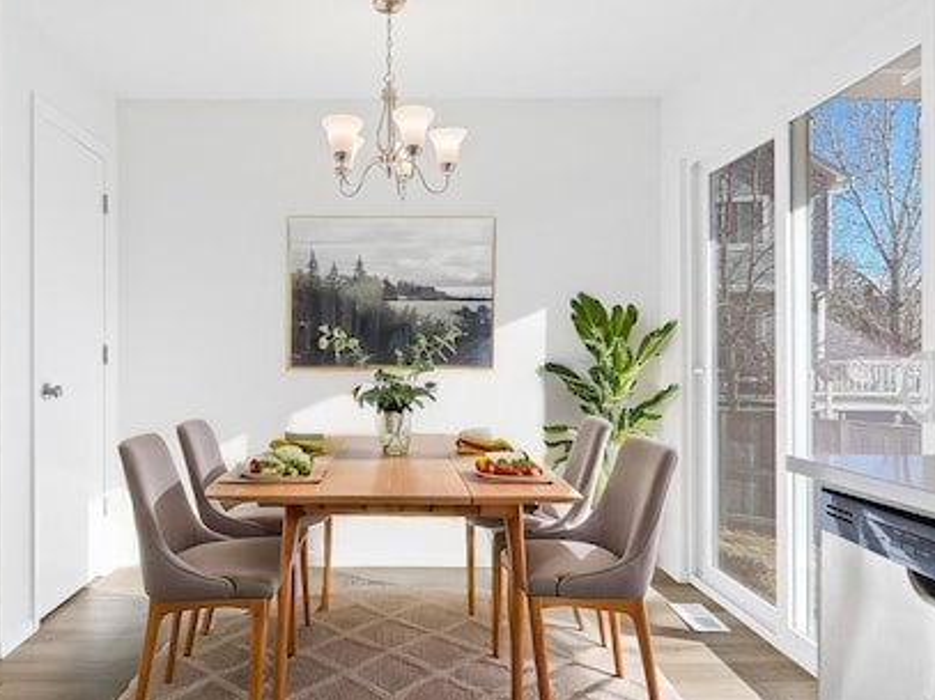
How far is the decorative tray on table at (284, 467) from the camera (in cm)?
267.2
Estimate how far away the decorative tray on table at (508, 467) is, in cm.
267.7
